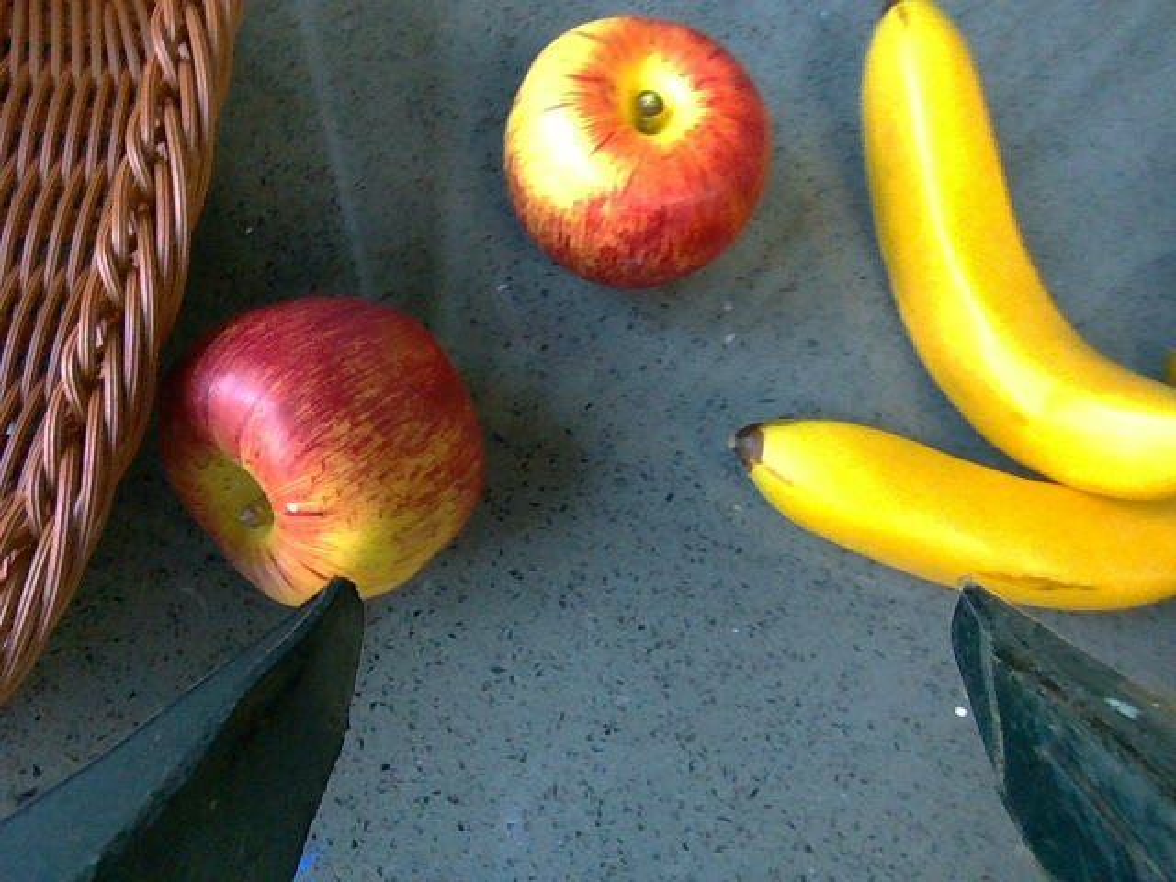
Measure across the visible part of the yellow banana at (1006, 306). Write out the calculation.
True size ≈ 16.5 cm
Edge pixels: (865, 70), (1120, 495)
Size in the image = √((1120 - 865)² + (495 - 70)²) = 496 px
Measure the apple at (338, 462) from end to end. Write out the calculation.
True size ≈ 6.9 cm
Edge pixels: (231, 318), (418, 568)
Size in the image = √((418 - 231)² + (568 - 318)²) = 312 px
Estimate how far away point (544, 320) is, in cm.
24.0
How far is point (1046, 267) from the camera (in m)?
0.28
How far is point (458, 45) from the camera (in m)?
0.26
